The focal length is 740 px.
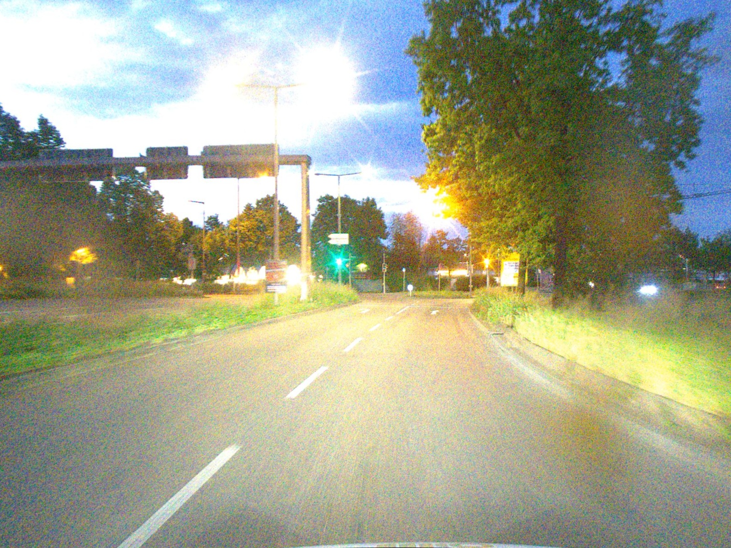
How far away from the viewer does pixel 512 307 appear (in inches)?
808

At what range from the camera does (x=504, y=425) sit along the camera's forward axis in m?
7.62

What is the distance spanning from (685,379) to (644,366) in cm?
120

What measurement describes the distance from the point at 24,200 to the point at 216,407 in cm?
5167

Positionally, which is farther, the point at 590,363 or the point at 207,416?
the point at 590,363

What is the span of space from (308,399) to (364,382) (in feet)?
5.56

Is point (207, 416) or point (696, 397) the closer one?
point (696, 397)

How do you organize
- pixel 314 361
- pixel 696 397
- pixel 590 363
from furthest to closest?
pixel 314 361 > pixel 590 363 > pixel 696 397

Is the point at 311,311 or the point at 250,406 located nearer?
the point at 250,406

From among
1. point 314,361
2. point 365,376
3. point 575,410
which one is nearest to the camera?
point 575,410

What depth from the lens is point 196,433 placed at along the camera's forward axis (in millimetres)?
7126

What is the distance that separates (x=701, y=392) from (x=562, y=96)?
487 inches

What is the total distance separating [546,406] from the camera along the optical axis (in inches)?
348

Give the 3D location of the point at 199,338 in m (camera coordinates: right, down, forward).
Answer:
(-3.59, 1.32, 16.13)

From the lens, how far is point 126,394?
9237mm

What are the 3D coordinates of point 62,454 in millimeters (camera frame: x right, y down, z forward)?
(-2529, 1439, 6278)

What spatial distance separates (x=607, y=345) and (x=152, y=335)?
8.48 meters

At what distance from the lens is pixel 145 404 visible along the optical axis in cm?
860

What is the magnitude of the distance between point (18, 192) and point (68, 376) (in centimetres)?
5720

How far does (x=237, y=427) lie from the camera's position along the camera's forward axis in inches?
293

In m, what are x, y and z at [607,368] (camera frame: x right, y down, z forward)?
(3.19, 1.19, 9.60)

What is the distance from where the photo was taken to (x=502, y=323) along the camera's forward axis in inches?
824

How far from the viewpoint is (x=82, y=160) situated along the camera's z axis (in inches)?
1496
